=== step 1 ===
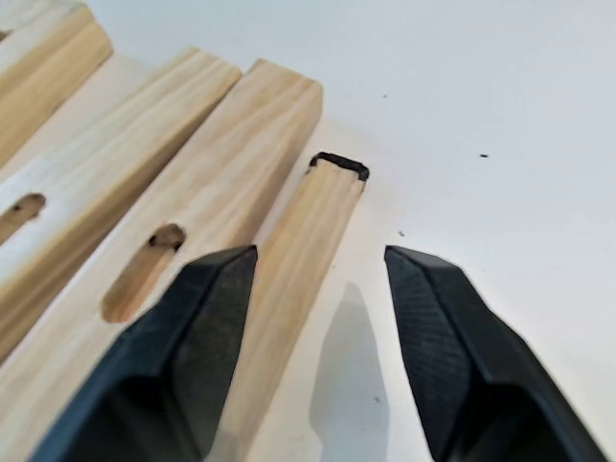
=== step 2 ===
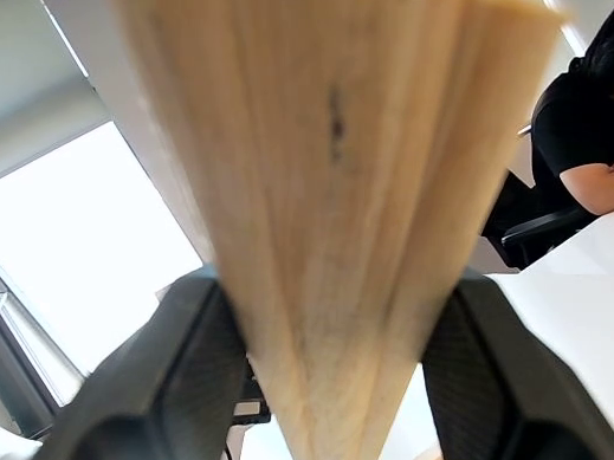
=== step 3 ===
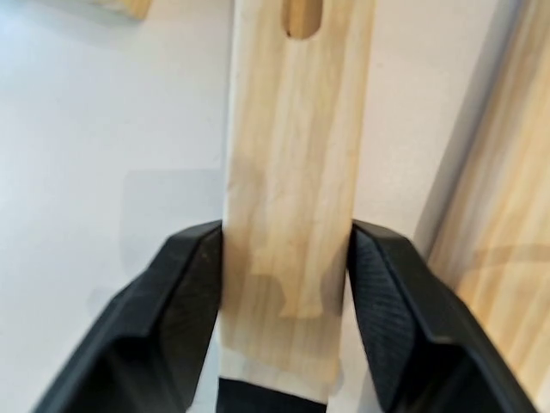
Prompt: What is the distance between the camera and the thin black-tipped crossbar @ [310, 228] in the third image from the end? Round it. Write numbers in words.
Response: five inches

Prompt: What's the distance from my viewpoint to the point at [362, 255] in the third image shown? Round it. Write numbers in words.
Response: three inches

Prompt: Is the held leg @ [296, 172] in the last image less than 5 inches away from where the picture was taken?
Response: yes

